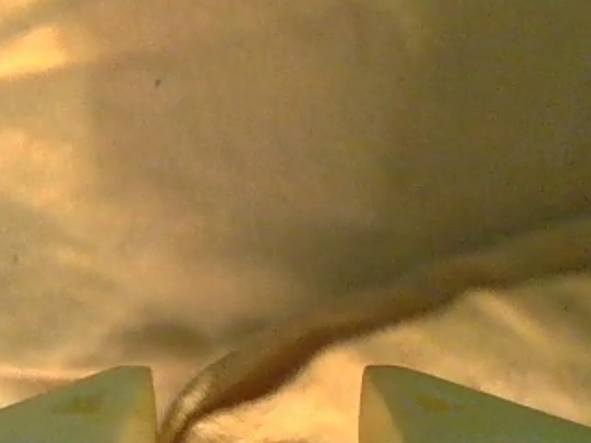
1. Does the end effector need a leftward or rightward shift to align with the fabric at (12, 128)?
Left
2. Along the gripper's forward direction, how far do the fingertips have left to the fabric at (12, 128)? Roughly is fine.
3 in
